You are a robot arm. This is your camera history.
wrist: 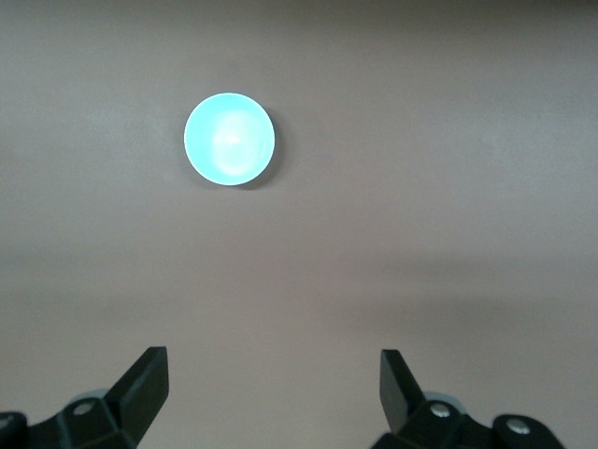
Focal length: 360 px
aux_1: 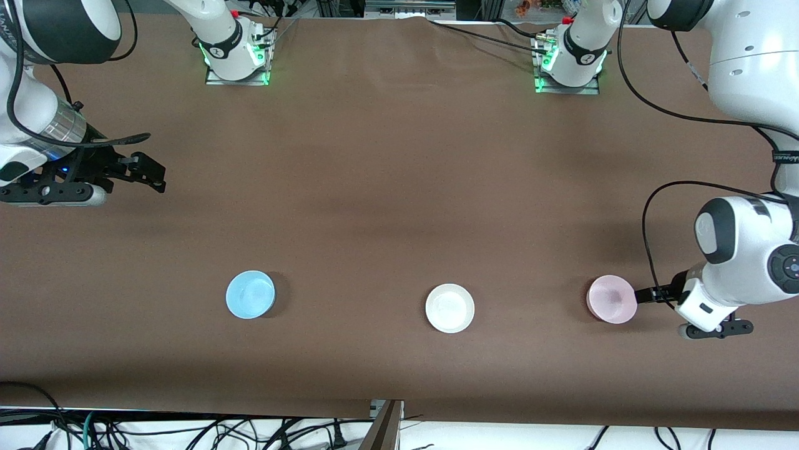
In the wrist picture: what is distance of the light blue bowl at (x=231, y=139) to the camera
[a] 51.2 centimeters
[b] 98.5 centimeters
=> a
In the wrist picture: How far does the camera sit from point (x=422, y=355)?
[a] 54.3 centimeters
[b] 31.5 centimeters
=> a
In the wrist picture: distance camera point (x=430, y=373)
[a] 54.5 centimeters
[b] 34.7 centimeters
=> a
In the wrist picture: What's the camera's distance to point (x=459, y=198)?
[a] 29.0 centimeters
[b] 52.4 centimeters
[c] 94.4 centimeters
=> b
